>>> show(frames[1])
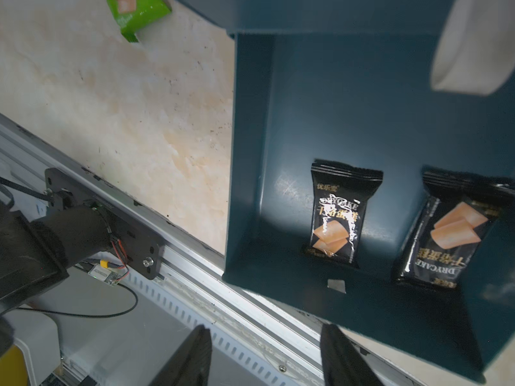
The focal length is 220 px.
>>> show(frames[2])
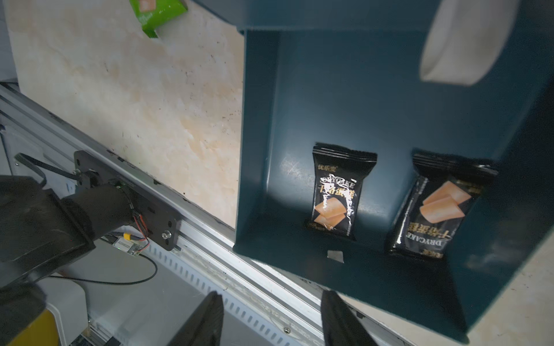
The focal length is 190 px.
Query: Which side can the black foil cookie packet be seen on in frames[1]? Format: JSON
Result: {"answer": "right"}
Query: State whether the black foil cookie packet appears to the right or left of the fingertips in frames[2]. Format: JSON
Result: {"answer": "right"}
